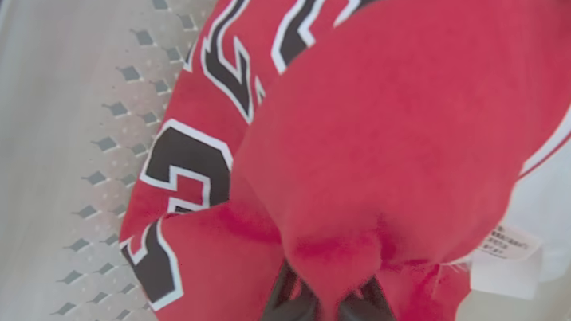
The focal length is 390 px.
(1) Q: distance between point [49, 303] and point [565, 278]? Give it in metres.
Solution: 0.208 m.
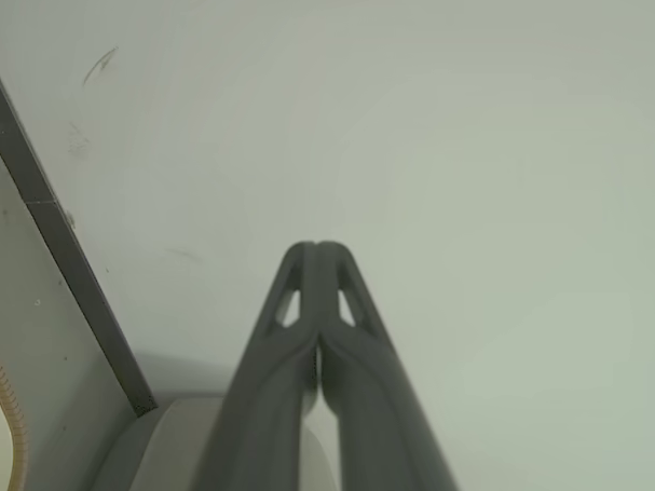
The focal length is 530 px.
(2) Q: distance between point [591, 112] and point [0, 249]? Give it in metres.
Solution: 0.654 m.
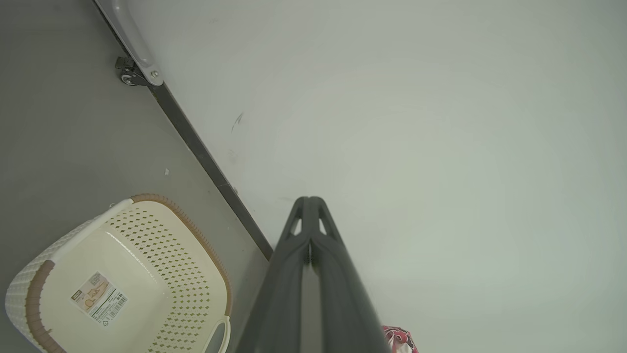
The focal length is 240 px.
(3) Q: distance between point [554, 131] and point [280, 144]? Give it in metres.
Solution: 0.583 m.
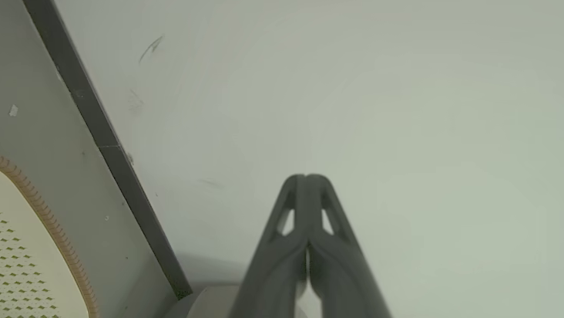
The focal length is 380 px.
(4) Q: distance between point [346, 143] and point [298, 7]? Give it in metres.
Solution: 0.219 m.
